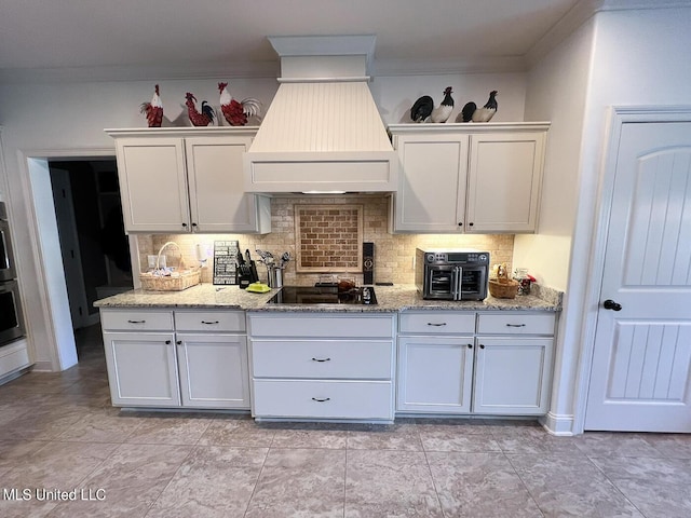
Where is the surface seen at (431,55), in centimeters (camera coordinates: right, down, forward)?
(65, -154, 234)

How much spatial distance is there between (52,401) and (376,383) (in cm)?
267

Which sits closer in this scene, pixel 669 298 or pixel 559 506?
pixel 559 506

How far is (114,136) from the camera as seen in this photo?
231 cm

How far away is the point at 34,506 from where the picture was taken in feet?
5.33

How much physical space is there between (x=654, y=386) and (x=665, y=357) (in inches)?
8.3

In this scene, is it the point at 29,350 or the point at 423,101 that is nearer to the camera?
the point at 423,101

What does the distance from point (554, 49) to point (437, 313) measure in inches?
77.0

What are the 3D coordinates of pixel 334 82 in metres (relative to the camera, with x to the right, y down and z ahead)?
(-0.08, -1.25, 2.19)

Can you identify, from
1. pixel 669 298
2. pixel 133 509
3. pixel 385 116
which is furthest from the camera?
pixel 385 116

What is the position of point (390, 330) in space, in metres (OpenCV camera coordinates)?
(0.30, 0.48, 2.09)

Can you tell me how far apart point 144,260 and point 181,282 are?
2.01 ft

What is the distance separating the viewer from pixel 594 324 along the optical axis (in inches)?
78.6

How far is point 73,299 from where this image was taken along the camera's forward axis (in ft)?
13.3

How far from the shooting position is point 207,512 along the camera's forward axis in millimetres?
1591

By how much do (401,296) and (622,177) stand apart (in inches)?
60.4

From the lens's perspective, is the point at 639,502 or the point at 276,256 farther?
the point at 276,256

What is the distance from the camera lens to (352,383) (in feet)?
7.04

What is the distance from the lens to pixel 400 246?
271 centimetres

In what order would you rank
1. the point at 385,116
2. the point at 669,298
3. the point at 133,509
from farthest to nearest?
the point at 385,116
the point at 669,298
the point at 133,509

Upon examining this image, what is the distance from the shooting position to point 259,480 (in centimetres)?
178

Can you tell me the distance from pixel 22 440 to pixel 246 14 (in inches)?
123

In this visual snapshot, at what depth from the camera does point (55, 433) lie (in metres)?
2.17
